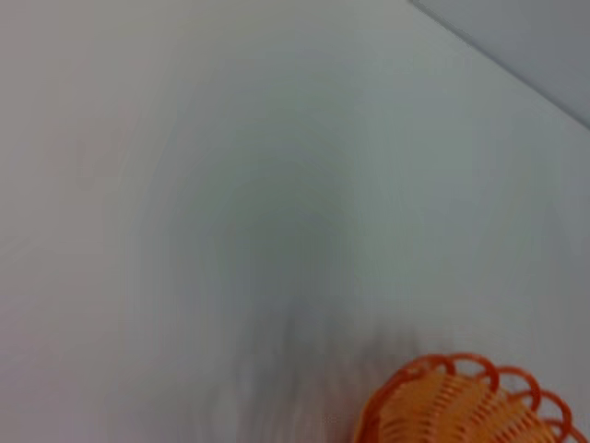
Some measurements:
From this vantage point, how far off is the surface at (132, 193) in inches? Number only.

10.8

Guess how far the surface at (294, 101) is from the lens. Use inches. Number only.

13.9

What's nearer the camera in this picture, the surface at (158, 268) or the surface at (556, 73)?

surface at (158, 268)

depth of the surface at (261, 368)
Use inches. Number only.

10.9

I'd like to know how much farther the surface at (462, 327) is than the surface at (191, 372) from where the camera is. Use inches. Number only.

3.5

